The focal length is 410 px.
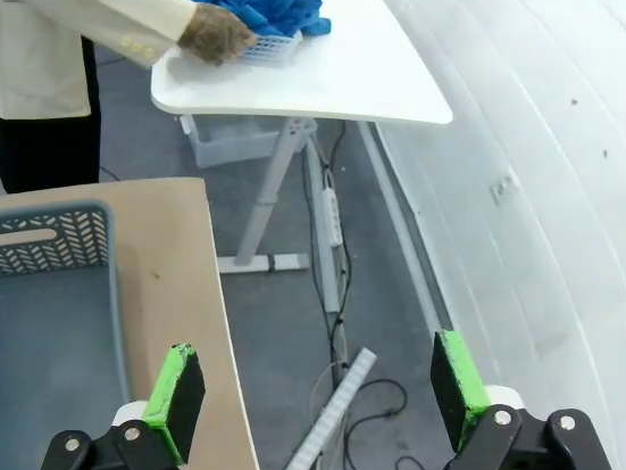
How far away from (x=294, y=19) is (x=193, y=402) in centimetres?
76.3

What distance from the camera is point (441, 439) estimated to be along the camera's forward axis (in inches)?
53.17

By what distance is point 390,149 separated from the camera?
6.278 feet

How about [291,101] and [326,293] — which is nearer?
[291,101]

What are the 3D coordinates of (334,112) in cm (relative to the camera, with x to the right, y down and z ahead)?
(3.7, -21.6, 70.5)

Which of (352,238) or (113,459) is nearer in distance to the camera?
(113,459)

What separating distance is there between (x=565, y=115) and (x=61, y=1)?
1200 mm

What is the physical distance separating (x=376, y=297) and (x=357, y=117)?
98.3 centimetres

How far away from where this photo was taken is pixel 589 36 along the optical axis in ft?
2.859

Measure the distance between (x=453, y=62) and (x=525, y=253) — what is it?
30.24 inches

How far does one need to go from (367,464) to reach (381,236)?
3.023 feet

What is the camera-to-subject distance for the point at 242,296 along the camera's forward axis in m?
1.438

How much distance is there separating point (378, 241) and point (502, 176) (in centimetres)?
61.4

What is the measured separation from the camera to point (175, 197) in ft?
1.717

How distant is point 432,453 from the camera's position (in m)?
1.315

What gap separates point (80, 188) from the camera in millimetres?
484

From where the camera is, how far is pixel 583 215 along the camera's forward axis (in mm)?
979

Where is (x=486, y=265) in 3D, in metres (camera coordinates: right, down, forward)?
(0.613, 0.104, 1.368)

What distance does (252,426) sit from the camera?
1.223 m

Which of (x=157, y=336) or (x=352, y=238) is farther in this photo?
(x=352, y=238)

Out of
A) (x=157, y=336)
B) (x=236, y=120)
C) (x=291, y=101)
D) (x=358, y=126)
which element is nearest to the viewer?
(x=157, y=336)

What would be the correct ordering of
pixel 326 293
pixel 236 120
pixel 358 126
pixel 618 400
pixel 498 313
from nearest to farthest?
pixel 618 400 < pixel 498 313 < pixel 326 293 < pixel 236 120 < pixel 358 126

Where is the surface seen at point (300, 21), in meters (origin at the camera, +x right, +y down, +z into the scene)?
(-0.027, -0.416, 0.731)
